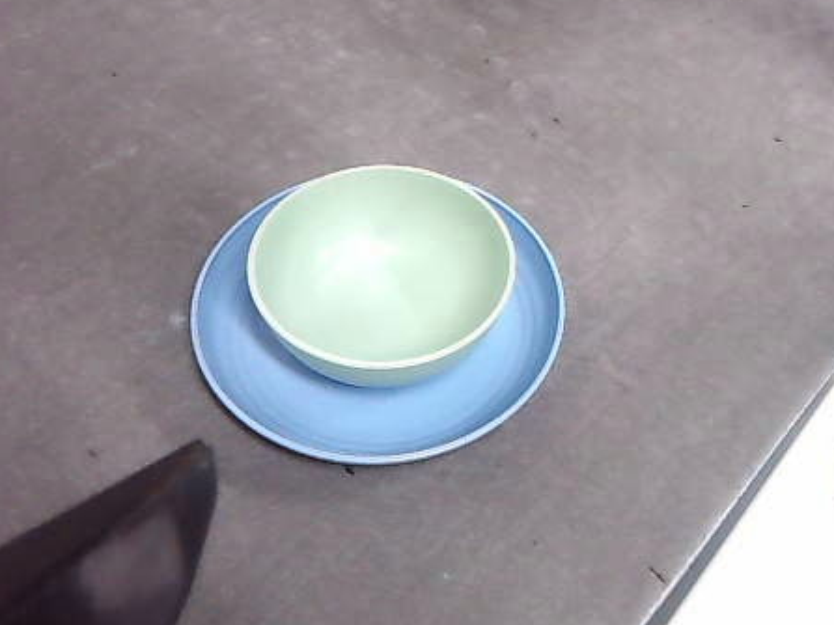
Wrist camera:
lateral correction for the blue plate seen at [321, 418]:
left
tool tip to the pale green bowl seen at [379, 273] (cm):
39
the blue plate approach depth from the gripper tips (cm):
28
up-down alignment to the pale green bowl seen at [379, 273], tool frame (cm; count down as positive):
11
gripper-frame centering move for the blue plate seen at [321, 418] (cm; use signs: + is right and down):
(-11, 16)
